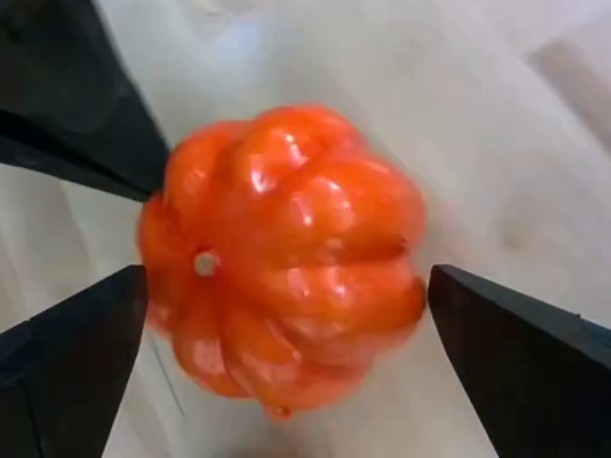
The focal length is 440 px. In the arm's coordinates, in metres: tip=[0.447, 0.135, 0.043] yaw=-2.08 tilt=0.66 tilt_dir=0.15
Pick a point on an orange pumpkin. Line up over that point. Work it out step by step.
Orange pumpkin: at (282, 224)
Going straight down, the gripper lands at: (301, 289)
Offset right in the image ≈ 0.001 m
Offset up in the image ≈ 0.014 m
Image right, in the arm's axes = (cos(yaw), sin(yaw)) = (cos(-2.08), sin(-2.08)) = (-0.487, -0.873)
Image up, in the arm's axes = (-sin(yaw), cos(yaw)) = (0.873, -0.487)
Move = offset right × image right + offset up × image up = 0.001 × (-0.487, -0.873) + 0.014 × (0.873, -0.487) = (0.012, -0.008) m
New position = tip + move = (0.447, 0.135) + (0.012, -0.008) = (0.459, 0.127) m
Length of the move = √(0.012² + (-0.008)²) = 0.014 m
Already lined up (within 0.02 m)? 0.014 < 0.02, so yes
